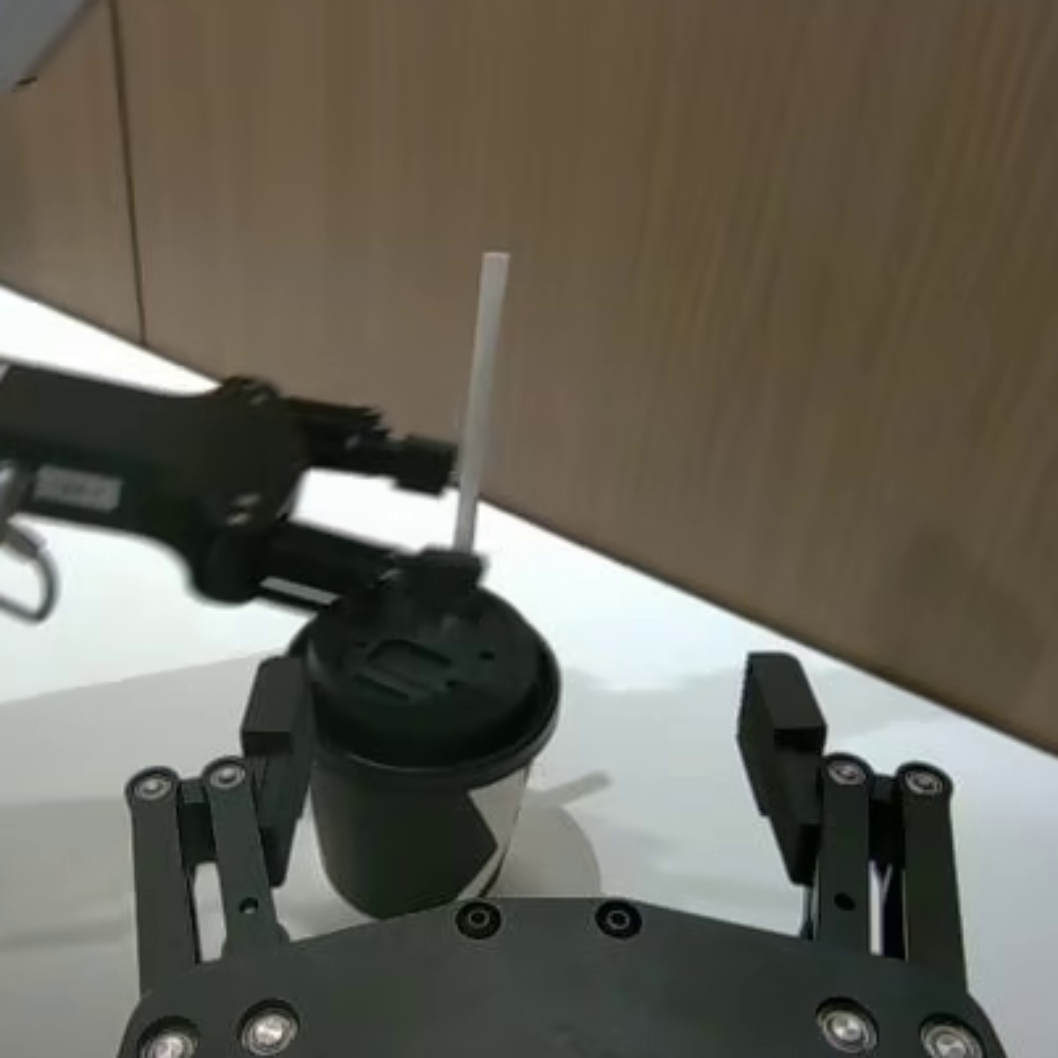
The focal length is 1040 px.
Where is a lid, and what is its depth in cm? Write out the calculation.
Location: (419, 688)
Endpoints: (398, 584), (458, 764)
Apparent span = √((458 − 398)² + (764 − 584)²) = 190 px
Real span ≈ 5.9 cm
Depth = focal length × real span / apparent span = 1040 × 5.9 / 190 = 32.3 cm
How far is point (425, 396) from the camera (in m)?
0.626
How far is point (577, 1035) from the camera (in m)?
0.105
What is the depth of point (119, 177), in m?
0.741
